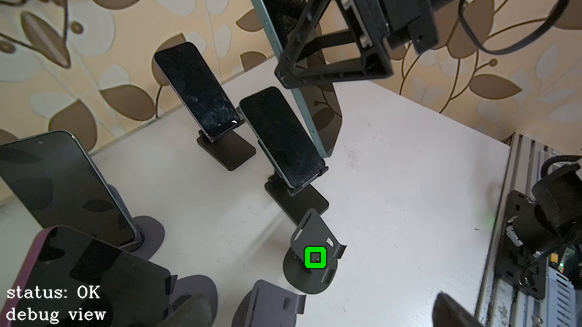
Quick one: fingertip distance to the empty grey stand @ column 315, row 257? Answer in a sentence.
I'd put it at 20.8cm.
